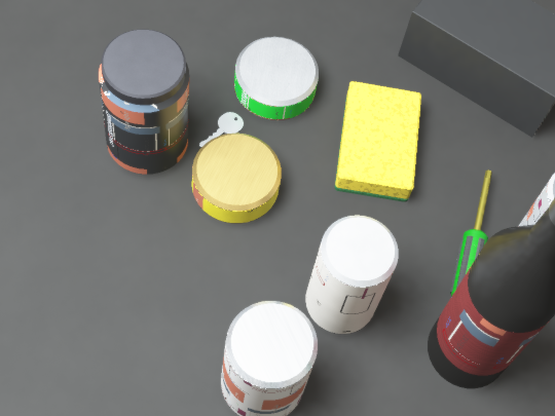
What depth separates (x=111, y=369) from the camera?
2.992ft

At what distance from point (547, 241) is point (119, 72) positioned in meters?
0.398

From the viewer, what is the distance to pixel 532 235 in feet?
2.379

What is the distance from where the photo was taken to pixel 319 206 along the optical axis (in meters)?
1.003

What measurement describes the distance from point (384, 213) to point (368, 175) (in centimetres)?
4.4

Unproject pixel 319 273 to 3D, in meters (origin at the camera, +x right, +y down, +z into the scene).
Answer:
(0.036, 0.056, 0.871)

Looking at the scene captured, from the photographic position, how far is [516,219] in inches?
39.98

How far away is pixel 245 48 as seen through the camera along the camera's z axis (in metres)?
1.040

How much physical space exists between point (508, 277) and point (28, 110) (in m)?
0.519

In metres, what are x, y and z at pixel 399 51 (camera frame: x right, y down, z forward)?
(0.130, -0.168, 1.086)

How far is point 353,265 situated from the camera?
2.765 ft

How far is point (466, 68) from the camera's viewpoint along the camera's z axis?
1.040 meters

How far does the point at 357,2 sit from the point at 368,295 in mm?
399

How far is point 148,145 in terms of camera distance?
94.7 cm
